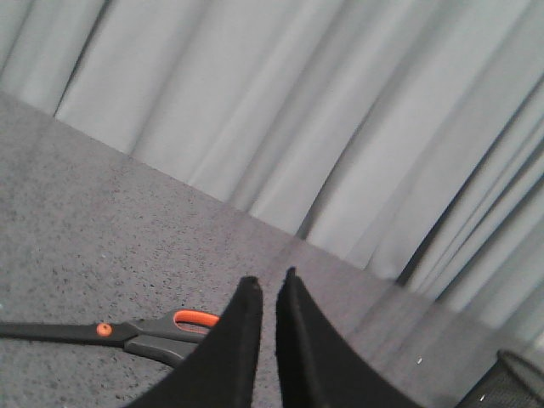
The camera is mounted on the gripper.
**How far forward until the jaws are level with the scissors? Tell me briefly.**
Roughly 15.5cm ahead of the tips.

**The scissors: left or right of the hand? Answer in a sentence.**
It's left for the scissors.

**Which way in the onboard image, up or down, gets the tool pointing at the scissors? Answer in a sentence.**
That's a move down.

